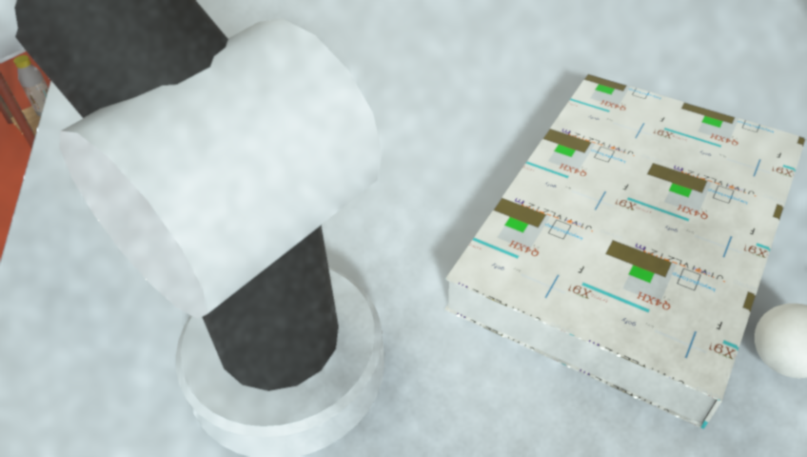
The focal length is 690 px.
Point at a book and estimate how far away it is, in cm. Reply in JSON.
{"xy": [633, 244], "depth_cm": 43.9}
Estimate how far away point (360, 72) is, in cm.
62.8
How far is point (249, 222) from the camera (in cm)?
26.1
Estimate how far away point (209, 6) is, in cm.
71.4
